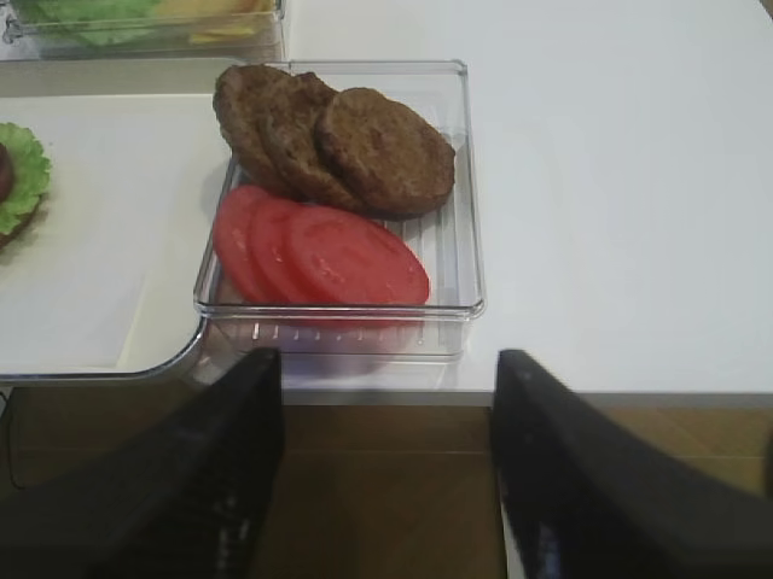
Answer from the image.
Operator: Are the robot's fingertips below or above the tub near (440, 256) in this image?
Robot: Below.
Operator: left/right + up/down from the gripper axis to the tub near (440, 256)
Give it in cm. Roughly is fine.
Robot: Right by 3 centimeters, down by 4 centimeters.
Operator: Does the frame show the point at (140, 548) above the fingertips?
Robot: No.
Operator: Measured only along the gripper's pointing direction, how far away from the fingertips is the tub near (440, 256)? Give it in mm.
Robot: 223 millimeters.
